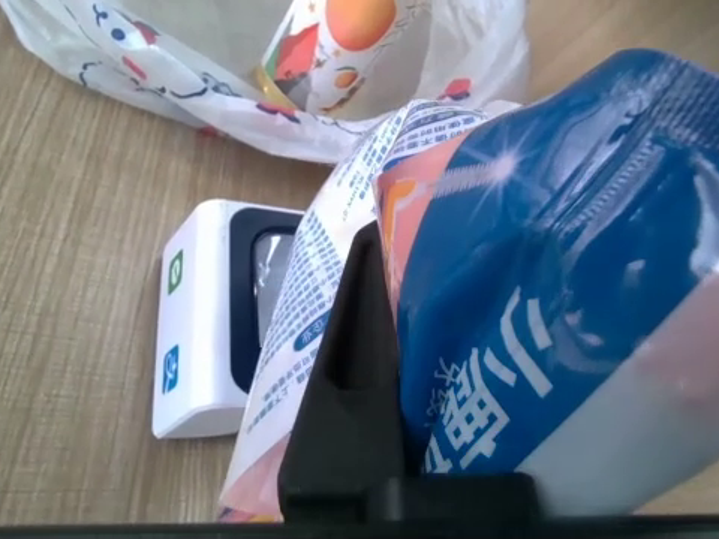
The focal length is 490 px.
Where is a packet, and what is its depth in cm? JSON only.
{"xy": [614, 231], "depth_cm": 4.7}
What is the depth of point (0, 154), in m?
0.223
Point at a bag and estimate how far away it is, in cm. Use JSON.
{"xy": [468, 65], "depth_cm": 32.6}
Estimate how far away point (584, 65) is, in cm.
47.6
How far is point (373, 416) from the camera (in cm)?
7.1
